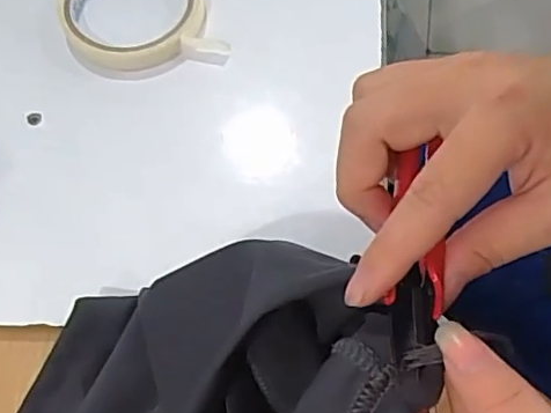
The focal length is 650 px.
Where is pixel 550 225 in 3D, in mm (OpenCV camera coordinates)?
(97, 6, 223)

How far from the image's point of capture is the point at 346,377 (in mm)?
210

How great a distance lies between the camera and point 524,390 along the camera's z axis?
7.32 inches

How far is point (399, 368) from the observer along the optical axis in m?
0.21

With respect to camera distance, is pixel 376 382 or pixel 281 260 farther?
pixel 281 260

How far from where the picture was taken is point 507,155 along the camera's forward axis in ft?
0.69

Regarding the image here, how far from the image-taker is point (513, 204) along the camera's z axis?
0.746 ft

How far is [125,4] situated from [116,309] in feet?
0.73

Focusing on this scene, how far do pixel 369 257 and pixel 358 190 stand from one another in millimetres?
27

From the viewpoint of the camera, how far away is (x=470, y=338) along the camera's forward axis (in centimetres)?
20.4

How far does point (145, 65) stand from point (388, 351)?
27.8 cm

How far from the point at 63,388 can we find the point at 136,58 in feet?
0.68

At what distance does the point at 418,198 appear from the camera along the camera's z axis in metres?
0.21

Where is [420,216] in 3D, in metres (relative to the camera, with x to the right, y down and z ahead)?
(0.047, 0.003, 0.208)

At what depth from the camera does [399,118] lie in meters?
0.23

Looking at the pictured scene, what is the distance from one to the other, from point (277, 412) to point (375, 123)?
11.9cm

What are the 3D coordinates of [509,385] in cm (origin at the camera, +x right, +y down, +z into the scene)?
(7.1, 5.4, 18.8)

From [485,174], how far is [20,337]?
0.891 feet

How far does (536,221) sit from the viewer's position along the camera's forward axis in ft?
0.73
